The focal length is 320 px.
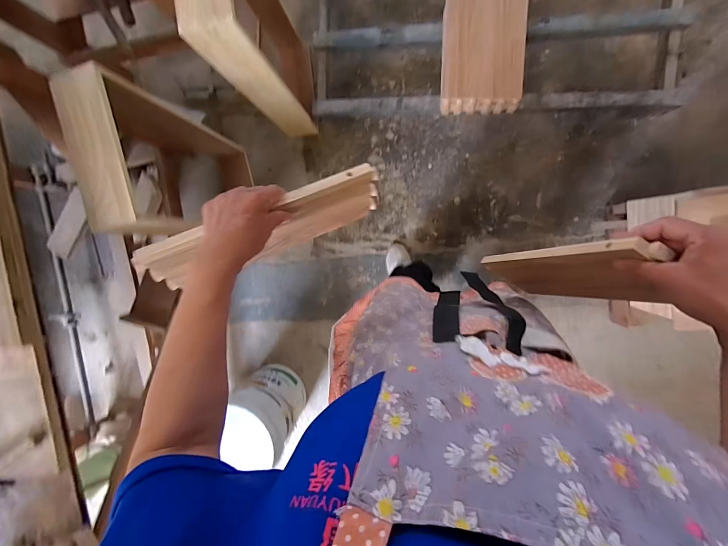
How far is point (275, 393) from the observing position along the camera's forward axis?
1138 millimetres

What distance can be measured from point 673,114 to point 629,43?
283 millimetres

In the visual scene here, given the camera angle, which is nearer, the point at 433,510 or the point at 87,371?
the point at 433,510

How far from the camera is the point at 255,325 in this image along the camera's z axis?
1.35m

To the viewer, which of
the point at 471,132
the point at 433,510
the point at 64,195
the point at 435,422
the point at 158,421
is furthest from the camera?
the point at 64,195

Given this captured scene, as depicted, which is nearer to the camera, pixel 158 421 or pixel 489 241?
pixel 158 421

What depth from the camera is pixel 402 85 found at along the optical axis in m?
1.20

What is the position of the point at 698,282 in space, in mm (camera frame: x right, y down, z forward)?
(298, 9, 287)

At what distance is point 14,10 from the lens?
0.93m

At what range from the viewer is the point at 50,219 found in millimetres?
1267

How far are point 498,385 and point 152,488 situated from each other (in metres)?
0.29

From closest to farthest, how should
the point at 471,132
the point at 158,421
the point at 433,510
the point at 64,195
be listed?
the point at 433,510
the point at 158,421
the point at 471,132
the point at 64,195

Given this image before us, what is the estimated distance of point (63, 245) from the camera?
50.27 inches

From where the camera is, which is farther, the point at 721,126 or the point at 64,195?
the point at 64,195

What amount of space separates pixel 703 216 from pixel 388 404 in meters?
0.97

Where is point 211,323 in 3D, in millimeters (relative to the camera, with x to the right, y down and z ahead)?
(-168, 56, 356)

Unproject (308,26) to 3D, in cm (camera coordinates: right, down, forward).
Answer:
(-20.5, -91.2, 119.1)

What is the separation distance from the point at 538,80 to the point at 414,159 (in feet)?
1.64

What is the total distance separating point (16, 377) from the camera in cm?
60.8

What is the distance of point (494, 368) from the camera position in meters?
0.24

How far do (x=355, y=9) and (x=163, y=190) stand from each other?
3.191ft

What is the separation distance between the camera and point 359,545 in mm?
158

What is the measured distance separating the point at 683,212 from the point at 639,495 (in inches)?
35.96
